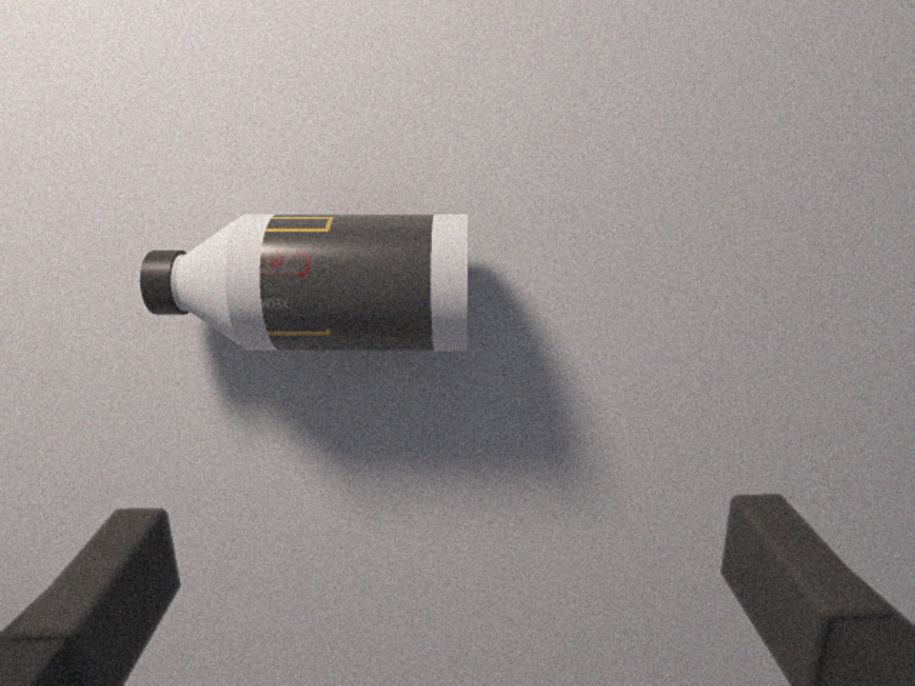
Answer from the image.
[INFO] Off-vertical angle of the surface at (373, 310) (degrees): 67 deg
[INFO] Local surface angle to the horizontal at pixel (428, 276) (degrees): 3 deg
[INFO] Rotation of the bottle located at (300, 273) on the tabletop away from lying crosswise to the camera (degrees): 0 deg
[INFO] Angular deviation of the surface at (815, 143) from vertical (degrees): 90 deg
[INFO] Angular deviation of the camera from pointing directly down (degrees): 4 deg
